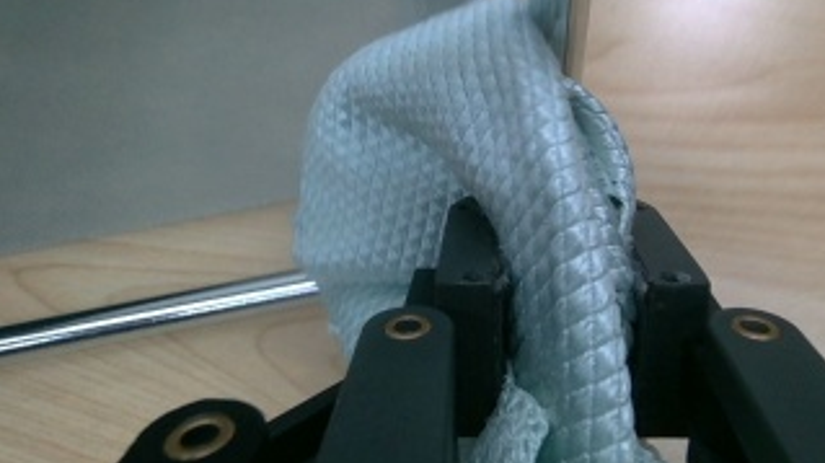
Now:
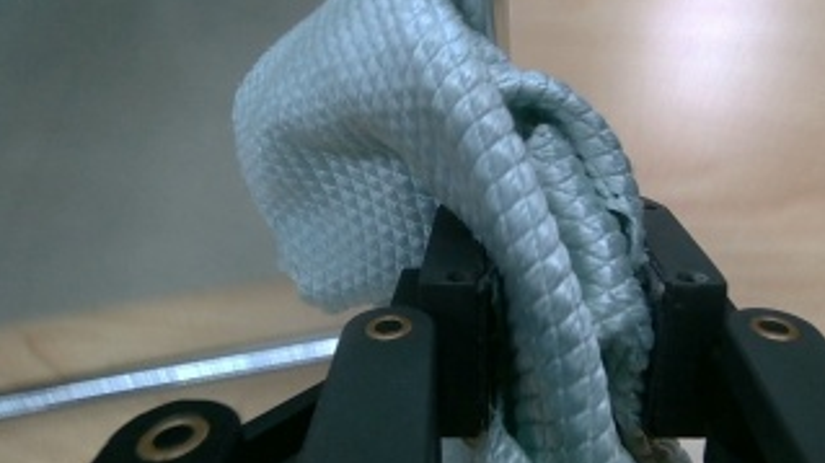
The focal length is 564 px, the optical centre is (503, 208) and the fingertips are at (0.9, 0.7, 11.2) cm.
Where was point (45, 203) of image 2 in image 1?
[19, 123]
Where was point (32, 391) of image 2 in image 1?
[24, 329]
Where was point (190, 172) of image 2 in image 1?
[180, 88]
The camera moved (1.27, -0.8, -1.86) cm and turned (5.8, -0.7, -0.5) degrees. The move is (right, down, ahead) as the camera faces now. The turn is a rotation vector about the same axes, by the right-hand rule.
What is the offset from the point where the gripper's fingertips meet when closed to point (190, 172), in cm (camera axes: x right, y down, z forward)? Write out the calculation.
Same point in image 1: (180, 88)
Lens distortion: small
Without the rotation = (180, 88) rotated by (-5.8, 0.7, 0.5) degrees = (195, 145)
Parallax in y = 145 - 172 = -27 px
Pixels from centre = 145 - 208 = -63 px
Depth = (focal length × move down - pixels from centre × move ahead) / parallax = (564 × (-0.8) - (-63) × (-1.86)) / (-27) = (-451.2 - 117.18) / (-27) = -568.38 / (-27) = 21.1 cm
Right of the camera = (x - centre x) × depth / focal length = (190 - 503) × 21.1 / 564 = -11.7 cm
Down from the camera = (y - centre y) × depth / focal length = (172 - 208) × 21.1 / 564 = -1.3 cm
From the fingertips = (right, down, depth) - fingertips = (-11.7, -1.3, 21.1) - (0.9, 0.7, 11.2) = (-12.6, -2.0, 9.9) cm
Between the fingers? no
